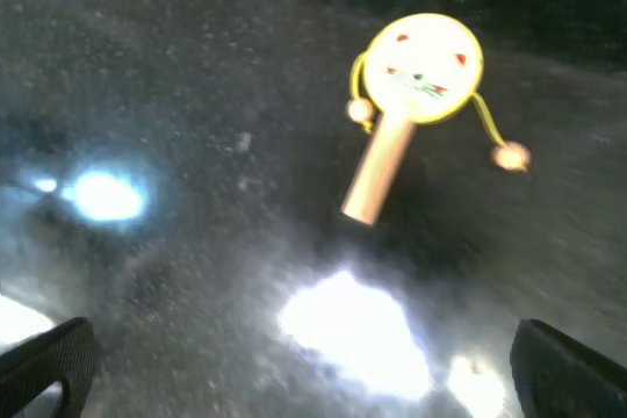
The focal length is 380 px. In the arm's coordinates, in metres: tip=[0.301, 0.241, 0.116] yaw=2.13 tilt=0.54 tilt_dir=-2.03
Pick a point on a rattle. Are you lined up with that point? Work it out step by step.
Rattle: at (417, 67)
Going straight down, the gripper lands at: (340, 265)
Offset right in the image ≈ 0.034 m
Offset up in the image ≈ 0.096 m
Image right, in the arm's axes = (cos(yaw), sin(yaw)) = (cos(2.13), sin(2.13)) = (-0.531, 0.848)
Image up, in the arm's axes = (-sin(yaw), cos(yaw)) = (-0.848, -0.531)
Move = offset right · image right + offset up · image up = 0.034 · (-0.531, 0.848) + 0.096 · (-0.848, -0.531) = (-0.099, -0.022) m
Goal = tip + move = (0.301, 0.241) + (-0.099, -0.022) = (0.202, 0.219) m
Distance to move = √((-0.099)² + (-0.022)²) = 0.101 m
Lined up (within 0.02 m)? 0.101 ≥ 0.02, so no
